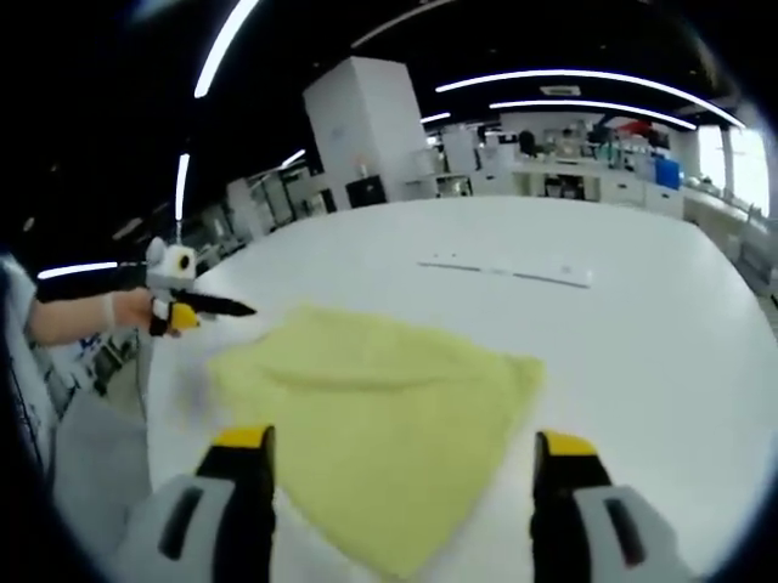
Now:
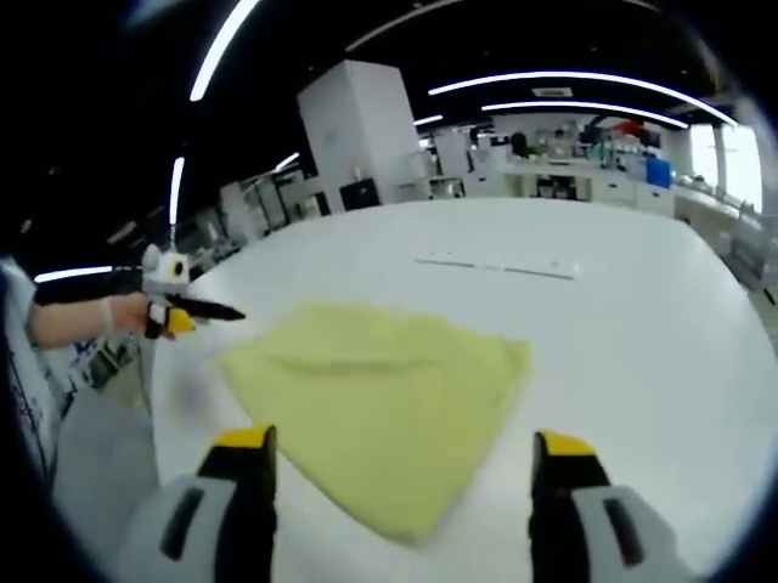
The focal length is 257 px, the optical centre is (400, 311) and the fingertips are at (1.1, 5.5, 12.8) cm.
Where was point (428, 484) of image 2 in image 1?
[425, 519]
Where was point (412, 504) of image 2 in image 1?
[407, 541]
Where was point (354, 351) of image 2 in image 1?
[350, 365]
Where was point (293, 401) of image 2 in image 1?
[289, 416]
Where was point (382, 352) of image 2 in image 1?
[379, 368]
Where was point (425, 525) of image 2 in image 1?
[421, 562]
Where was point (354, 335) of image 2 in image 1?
[350, 347]
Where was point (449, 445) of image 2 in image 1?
[448, 476]
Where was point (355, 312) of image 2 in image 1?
[353, 320]
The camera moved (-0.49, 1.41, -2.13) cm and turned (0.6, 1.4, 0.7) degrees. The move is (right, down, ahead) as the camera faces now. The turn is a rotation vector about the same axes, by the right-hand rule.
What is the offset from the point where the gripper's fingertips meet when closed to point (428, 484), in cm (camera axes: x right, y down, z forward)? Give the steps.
Match in image 1: (425, 519)
Lens distortion: too large to triangulate
Depth ≈ 14.5 cm
Right of the camera ≈ 1.9 cm
Down from the camera ≈ 11.7 cm
From the fingertips = (right, down, depth) - fingertips = (1.9, 11.7, 14.5) - (1.1, 5.5, 12.8) = (0.8, 6.2, 1.7) cm
Is that point where the fingertips would close? no
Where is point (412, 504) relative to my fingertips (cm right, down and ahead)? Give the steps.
Match in image 1: (407, 541)
Lens distortion: too large to triangulate
Depth ≈ 13.5 cm
Right of the camera ≈ 0.8 cm
Down from the camera ≈ 12.8 cm
From the fingertips = (right, down, depth) - fingertips = (0.8, 12.8, 13.5) - (1.1, 5.5, 12.8) = (-0.3, 7.3, 0.7) cm
Is that point where the fingertips would close? no
